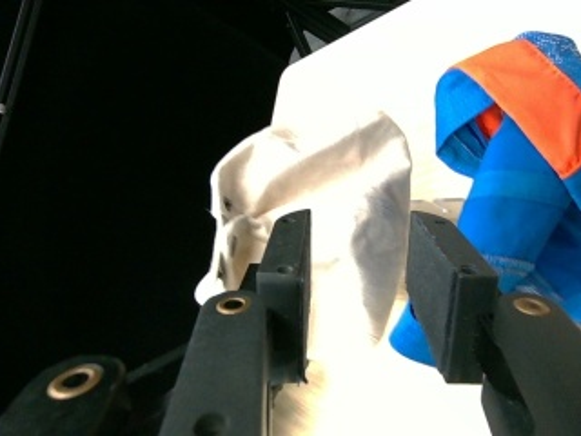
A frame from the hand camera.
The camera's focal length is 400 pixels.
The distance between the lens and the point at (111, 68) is 48.2 inches.
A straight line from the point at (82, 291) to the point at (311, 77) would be 37.2 inches long.
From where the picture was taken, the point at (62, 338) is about 46.0 inches away.
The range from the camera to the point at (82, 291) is 47.1 inches.
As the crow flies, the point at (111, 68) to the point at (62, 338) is 31.4 inches.
